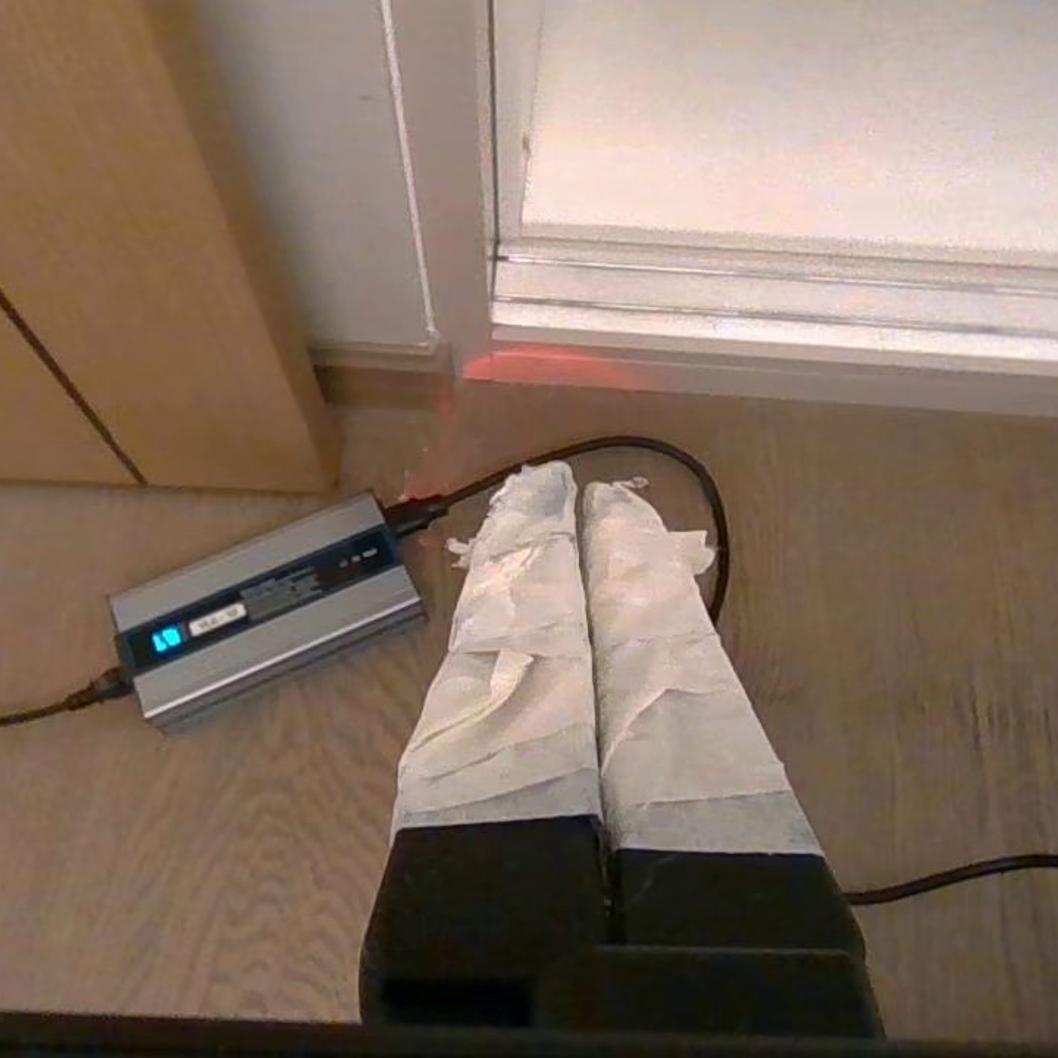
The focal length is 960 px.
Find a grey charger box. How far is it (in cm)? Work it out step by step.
Pixel: (268, 607)
Edge pixels: (120, 669), (400, 552)
Span in the image = sqrt((400 - 120)^2 + (669 - 552)^2) = 303 px
Actual span: about 23.0 cm
Distance = focal length * actual span / span in the image = 960 * 23.0 / 303 = 72.9 cm
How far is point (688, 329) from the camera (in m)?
0.80
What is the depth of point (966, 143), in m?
0.86
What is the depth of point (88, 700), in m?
0.76
